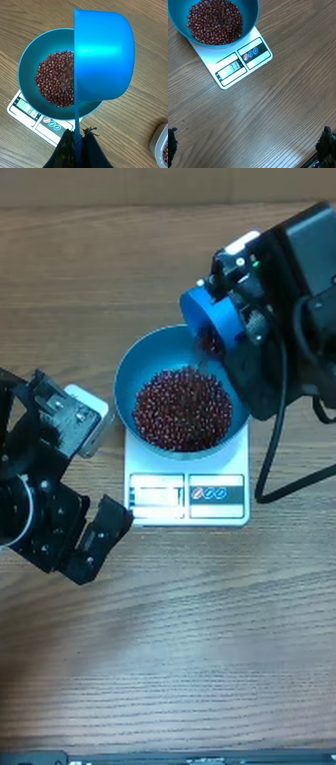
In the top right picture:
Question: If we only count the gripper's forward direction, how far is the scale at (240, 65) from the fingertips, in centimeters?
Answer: 27.1 cm

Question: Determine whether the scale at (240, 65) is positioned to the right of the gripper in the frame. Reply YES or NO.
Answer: NO

